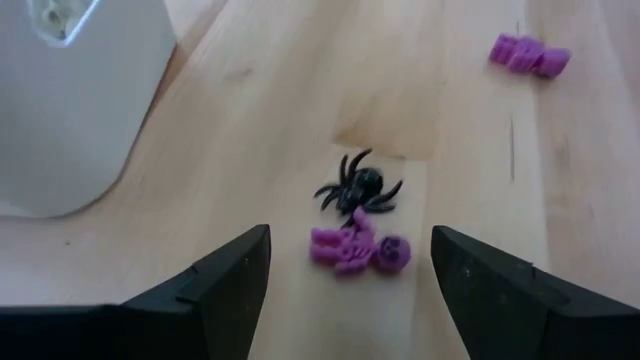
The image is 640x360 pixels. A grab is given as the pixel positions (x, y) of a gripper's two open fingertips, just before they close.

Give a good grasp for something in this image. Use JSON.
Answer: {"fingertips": [[515, 97], [529, 30]]}

